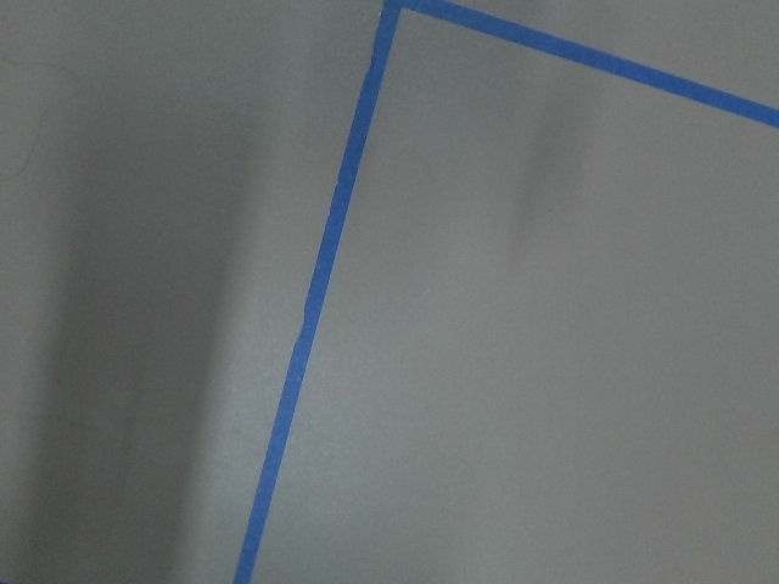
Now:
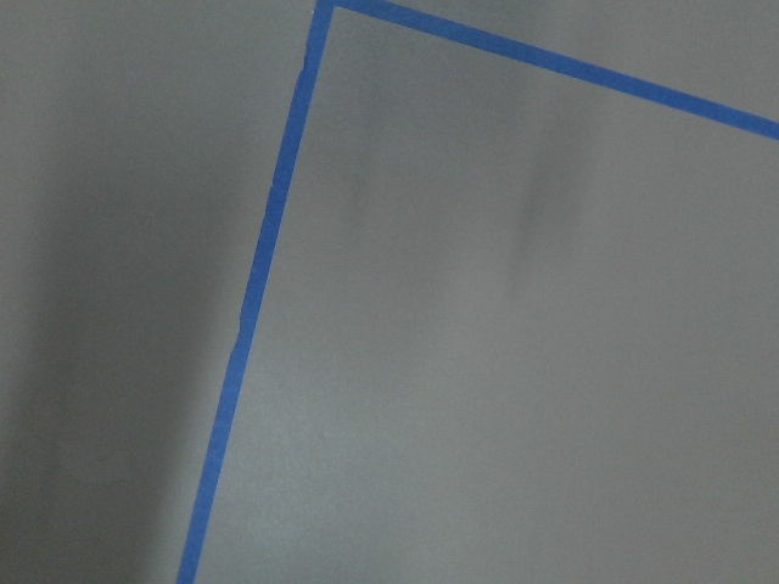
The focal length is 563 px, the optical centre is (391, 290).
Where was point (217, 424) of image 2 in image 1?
[281, 410]
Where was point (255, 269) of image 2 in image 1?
[319, 264]
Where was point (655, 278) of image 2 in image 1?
[703, 278]
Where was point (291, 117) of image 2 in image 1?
[357, 117]
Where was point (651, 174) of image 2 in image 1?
[705, 177]
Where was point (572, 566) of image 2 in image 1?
[611, 549]
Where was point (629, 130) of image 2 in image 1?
[685, 133]
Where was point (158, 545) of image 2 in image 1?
[224, 522]
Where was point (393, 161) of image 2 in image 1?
[454, 161]
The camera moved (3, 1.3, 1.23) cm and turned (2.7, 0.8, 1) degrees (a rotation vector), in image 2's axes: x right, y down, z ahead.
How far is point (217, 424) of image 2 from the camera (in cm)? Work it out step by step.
Same point in image 1: (281, 410)
Lens distortion: small
Corrected for the turn = (281, 410) rotated by (-2.7, -0.8, -1) degrees = (274, 440)
Parallax in x = 274 - 217 = 57 px
Pixels from centre = 274 - 391 = -117 px
Depth = (focal length · move right - pixels from centre · move ahead) / parallax = (563 · 3 - (-117) · 1.23) / 57 = (1689 - (-143.91)) / 57 = 1832.91 / 57 = 32.2 cm
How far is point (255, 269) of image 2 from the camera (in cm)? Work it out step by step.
Same point in image 1: (319, 264)
Lens distortion: small
Corrected for the turn = (319, 264) rotated by (-2.7, -0.8, -1) degrees = (311, 292)
Parallax in x = 311 - 255 = 56 px
Pixels from centre = 311 - 391 = -80 px
Depth = (focal length · move right - pixels from centre · move ahead) / parallax = (563 · 3 - (-80) · 1.23) / 56 = (1689 - (-98.4)) / 56 = 1787.4 / 56 = 31.9 cm
